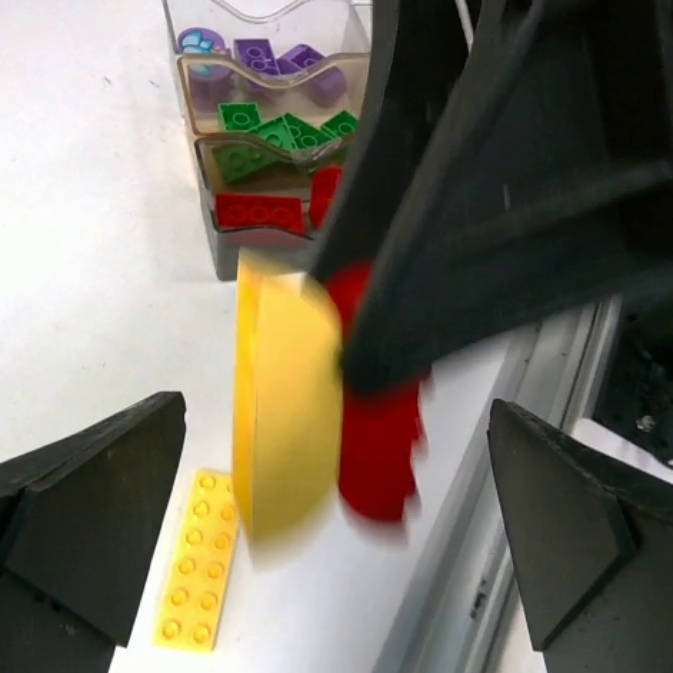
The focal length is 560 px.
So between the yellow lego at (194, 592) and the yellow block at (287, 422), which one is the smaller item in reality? yellow block
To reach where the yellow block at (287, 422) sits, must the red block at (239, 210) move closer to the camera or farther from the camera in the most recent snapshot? closer
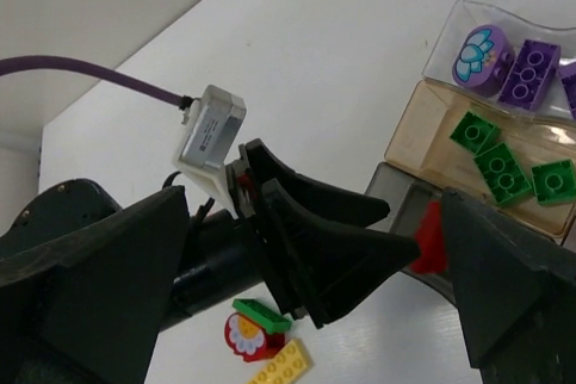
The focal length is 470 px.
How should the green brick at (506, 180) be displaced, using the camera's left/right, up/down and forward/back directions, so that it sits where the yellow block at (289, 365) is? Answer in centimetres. left by 19.4, down by 19.9, forward by 8.1
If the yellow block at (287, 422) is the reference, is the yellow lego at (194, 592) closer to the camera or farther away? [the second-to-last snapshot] farther
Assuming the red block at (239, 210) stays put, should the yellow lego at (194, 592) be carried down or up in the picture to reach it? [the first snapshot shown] up
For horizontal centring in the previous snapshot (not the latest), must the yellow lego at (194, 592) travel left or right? right
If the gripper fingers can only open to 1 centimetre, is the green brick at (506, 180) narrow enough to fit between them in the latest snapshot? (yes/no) No.
